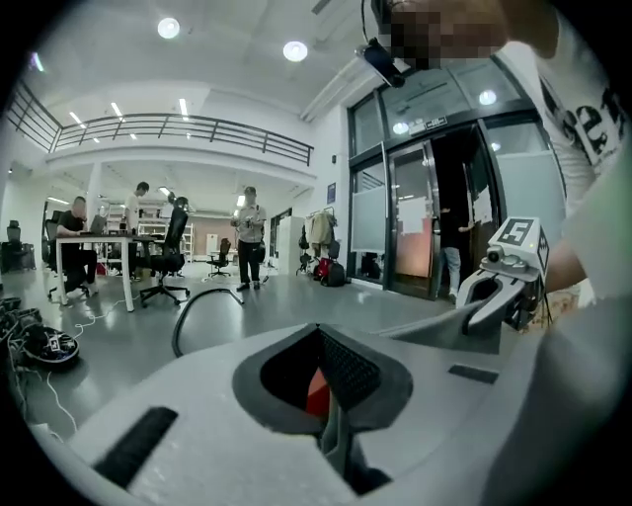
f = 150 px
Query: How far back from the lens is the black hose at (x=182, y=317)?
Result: 102 centimetres
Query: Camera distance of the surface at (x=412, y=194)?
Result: 206 centimetres
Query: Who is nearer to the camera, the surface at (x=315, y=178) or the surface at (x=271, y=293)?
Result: the surface at (x=271, y=293)
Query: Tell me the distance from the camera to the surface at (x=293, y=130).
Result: 375 centimetres
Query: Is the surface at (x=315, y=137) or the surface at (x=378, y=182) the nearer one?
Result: the surface at (x=378, y=182)
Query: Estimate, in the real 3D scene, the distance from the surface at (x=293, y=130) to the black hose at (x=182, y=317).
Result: 507 centimetres
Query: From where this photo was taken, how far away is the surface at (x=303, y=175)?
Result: 372 centimetres
